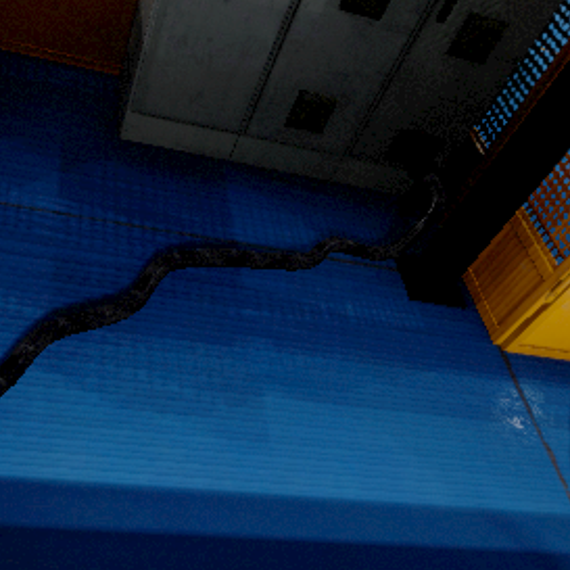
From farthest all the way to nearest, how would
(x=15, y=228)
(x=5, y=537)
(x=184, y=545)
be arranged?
(x=15, y=228) → (x=184, y=545) → (x=5, y=537)

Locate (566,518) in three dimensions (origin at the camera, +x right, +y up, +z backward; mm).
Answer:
(1268, -1092, -3279)

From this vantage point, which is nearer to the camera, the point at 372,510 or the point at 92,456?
the point at 92,456

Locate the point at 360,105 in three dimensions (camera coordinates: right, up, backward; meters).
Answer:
(0.40, 1.04, -4.10)

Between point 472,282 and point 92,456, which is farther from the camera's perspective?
point 472,282

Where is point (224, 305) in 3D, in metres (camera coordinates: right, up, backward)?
(-0.32, -0.11, -3.34)

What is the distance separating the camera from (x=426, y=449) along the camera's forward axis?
127 inches

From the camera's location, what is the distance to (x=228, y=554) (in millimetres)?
2451

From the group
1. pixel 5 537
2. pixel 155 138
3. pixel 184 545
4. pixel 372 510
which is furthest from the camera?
pixel 155 138

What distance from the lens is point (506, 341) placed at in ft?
13.0

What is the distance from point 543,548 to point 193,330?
1.83m

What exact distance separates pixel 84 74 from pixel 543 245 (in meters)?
2.94

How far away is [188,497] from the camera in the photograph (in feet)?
8.33

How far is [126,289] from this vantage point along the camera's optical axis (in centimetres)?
315

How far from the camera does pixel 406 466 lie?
10.2 feet

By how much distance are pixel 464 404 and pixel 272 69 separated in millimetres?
2061

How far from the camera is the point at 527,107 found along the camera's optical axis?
4.08 metres

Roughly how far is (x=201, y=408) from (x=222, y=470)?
301 mm

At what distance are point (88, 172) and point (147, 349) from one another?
1240mm

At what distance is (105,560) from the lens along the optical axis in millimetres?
2236

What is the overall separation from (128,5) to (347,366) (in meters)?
2.58

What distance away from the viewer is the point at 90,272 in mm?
3134
